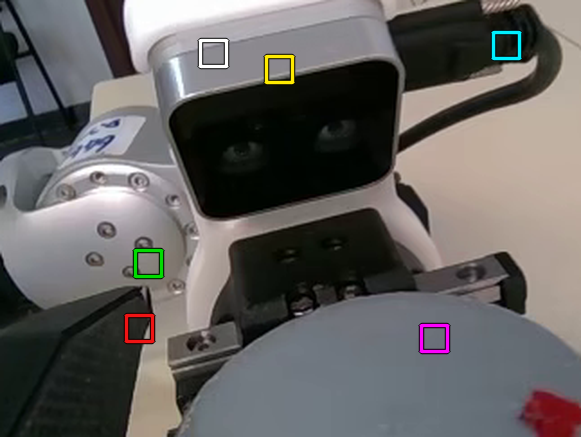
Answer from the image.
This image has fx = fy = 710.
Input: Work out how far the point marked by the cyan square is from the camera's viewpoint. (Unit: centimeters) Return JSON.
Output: {"estimate_cm": 15.0}
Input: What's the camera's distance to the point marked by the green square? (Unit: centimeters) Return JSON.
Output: {"estimate_cm": 23.1}
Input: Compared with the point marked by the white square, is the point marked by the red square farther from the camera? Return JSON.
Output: {"estimate": false}
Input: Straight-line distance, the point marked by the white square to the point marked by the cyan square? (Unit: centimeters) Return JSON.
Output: {"estimate_cm": 6.6}
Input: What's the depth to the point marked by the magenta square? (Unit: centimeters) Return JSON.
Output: {"estimate_cm": 8.1}
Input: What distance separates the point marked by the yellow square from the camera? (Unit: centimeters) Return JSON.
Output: {"estimate_cm": 11.8}
